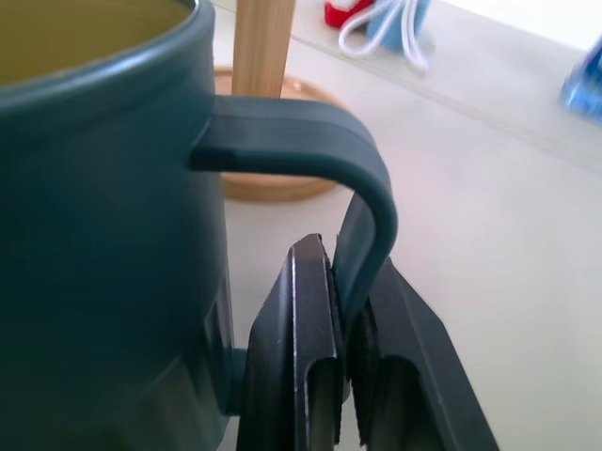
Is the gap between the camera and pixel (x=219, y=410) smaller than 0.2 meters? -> yep
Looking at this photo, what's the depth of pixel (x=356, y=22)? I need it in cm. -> approx. 37.8 centimeters
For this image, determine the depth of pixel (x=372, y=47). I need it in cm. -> approx. 36.8 centimeters
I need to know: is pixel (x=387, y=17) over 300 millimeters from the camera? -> yep
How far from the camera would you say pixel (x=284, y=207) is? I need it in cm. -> approx. 20.3 centimeters
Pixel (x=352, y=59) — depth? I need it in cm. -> approx. 36.0 centimeters
